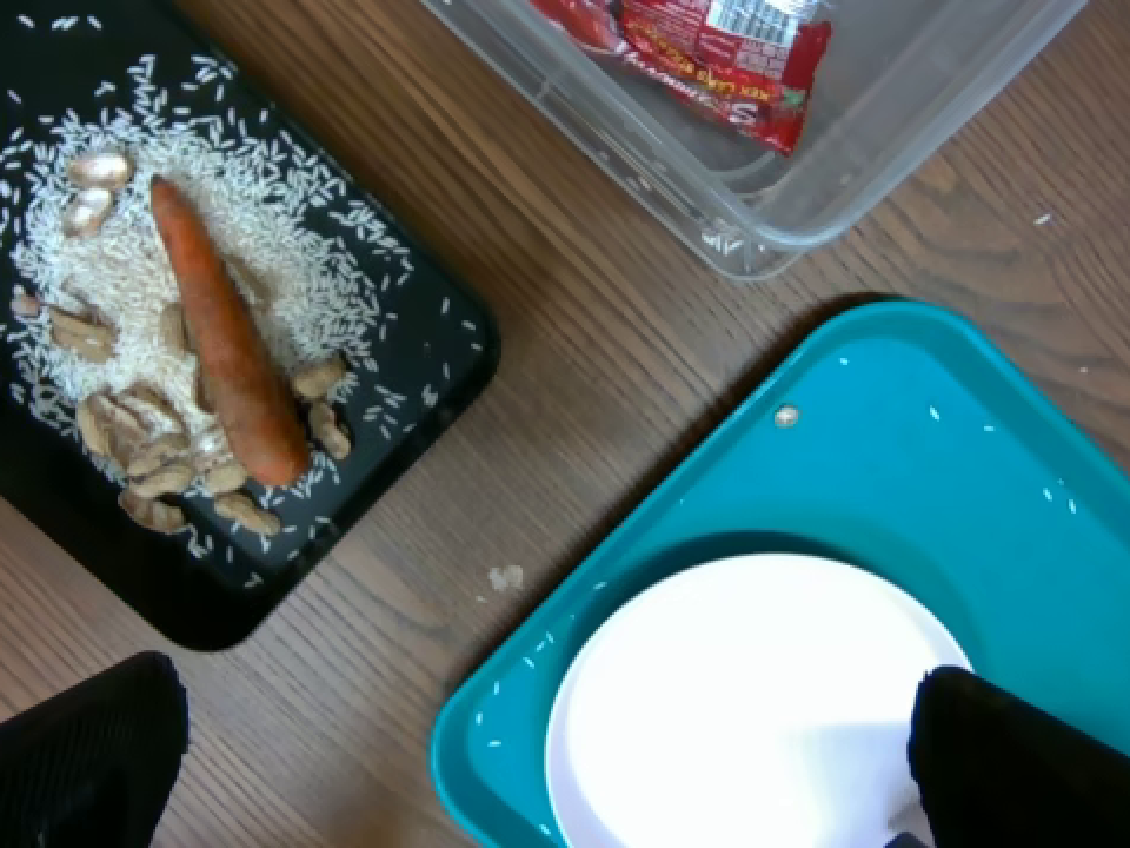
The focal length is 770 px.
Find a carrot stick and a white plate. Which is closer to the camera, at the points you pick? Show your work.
Carrot stick: pixel (248, 392), depth ≈ 29.9 cm
White plate: pixel (728, 721), depth ≈ 33.5 cm
Compare the depths: 29.9 < 33.5
Answer: carrot stick
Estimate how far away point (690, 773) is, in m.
0.34
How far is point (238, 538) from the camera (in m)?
0.34
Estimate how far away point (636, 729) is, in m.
0.34
